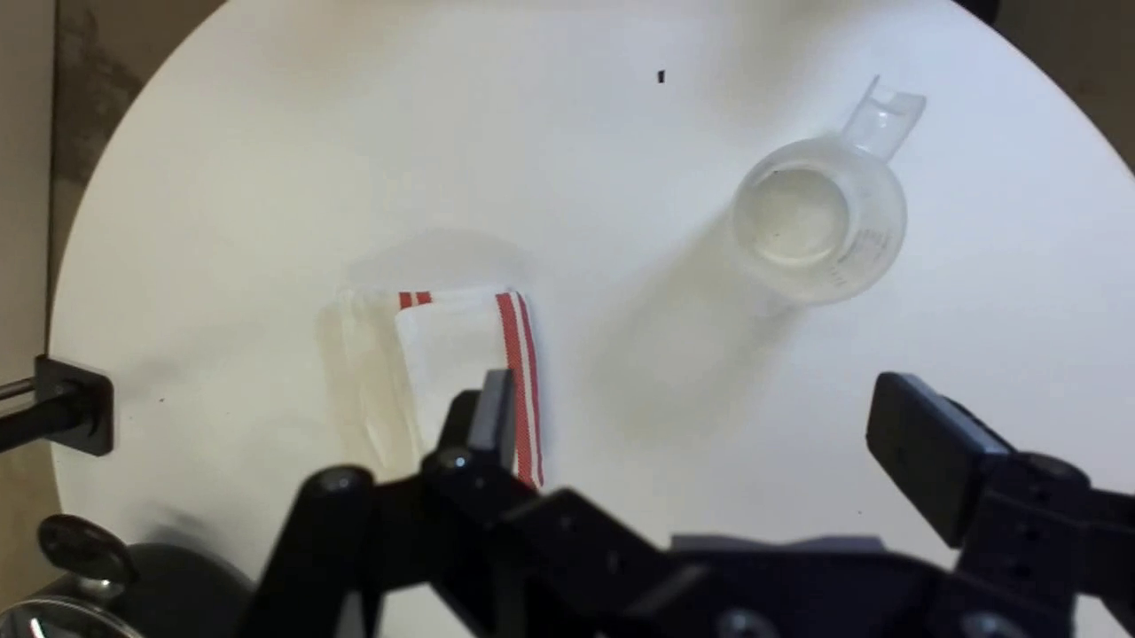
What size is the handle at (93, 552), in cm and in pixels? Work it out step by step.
Real span ≈ 8.4 cm
Endpoints: (38, 529), (136, 570)
Apparent span = sqrt((136 - 38)^2 + (570 - 529)^2) = 106 px
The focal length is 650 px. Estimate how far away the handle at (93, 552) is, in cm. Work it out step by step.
Distance from the camera = focal length * real span / apparent span = 650 * 8.4 / 106 = 51.5 cm
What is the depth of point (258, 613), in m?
0.082
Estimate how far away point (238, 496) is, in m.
0.574
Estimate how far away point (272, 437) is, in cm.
55.1
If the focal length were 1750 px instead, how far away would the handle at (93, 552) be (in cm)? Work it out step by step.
Distance from the camera = focal length * real span / apparent span = 1750 * 8.4 / 106 = 138.7 cm
